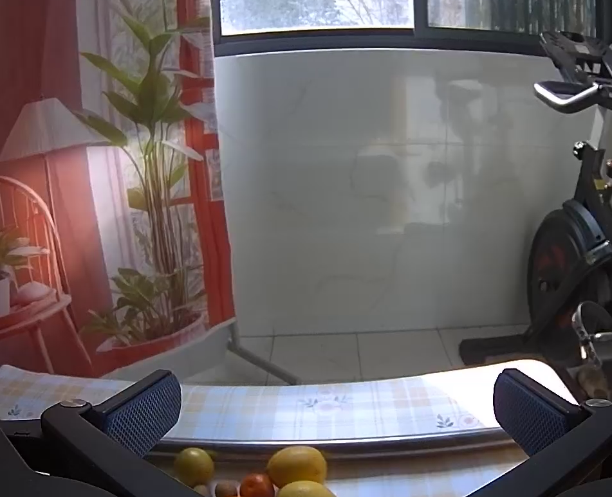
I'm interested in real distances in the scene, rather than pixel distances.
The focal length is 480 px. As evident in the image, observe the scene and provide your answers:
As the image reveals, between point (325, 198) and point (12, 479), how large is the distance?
4.992ft

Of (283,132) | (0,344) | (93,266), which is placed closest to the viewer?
(0,344)

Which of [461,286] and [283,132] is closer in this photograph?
[283,132]

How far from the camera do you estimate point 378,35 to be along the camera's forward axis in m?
1.47

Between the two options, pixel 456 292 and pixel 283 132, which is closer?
pixel 283 132

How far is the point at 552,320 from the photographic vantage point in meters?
1.27

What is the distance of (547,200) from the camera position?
1.52 m

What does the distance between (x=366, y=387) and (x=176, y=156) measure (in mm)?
833

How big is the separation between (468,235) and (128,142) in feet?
3.69

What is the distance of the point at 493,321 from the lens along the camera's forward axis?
5.555ft

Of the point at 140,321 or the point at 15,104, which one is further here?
the point at 140,321

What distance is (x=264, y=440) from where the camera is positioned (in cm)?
53.7

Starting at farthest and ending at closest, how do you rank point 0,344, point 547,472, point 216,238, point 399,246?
1. point 399,246
2. point 216,238
3. point 0,344
4. point 547,472

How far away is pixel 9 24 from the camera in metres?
0.83

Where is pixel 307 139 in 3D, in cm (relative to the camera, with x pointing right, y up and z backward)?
(0.4, 34.5, -149.7)

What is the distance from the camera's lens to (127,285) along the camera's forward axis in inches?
47.78

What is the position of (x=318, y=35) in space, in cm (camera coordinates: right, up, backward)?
(3.4, 70.8, -149.2)

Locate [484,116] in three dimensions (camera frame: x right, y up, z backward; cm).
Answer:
(57.1, 43.4, -144.4)

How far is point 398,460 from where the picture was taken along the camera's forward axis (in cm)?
52.1

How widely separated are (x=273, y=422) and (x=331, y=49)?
1.23 m

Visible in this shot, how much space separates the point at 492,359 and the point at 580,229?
540 millimetres

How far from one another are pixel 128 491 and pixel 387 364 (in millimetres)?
1567

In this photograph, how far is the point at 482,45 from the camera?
4.590 feet
